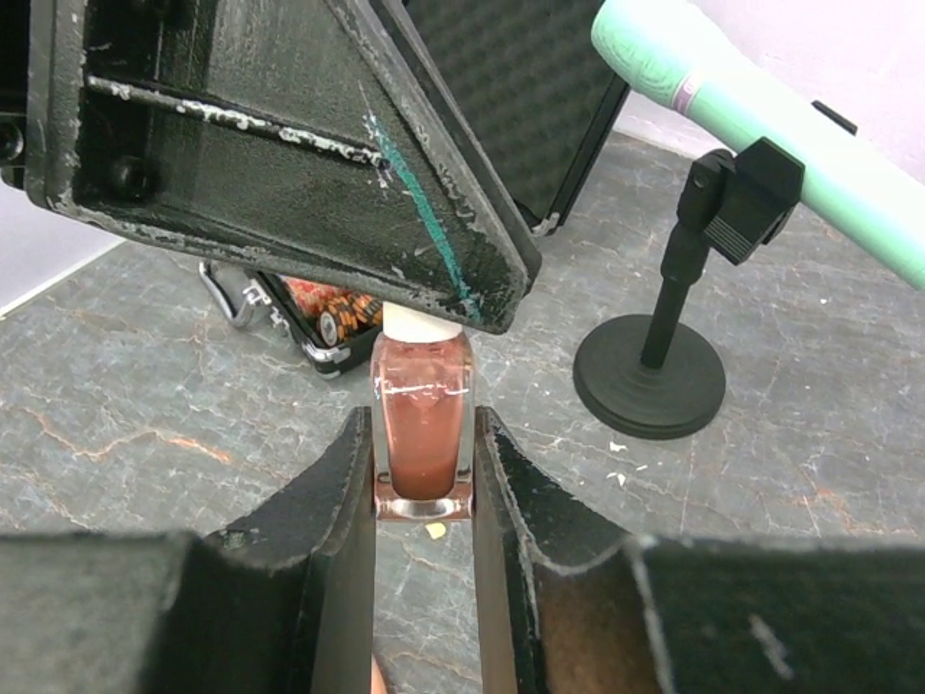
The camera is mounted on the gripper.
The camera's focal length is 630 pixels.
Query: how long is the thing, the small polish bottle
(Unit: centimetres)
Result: 4.0 centimeters.
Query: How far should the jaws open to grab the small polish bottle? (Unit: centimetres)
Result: 1.9 centimeters.
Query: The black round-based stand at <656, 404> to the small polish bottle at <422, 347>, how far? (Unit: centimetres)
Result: 35.9 centimeters.
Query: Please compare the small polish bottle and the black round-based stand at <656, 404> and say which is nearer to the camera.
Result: The small polish bottle.
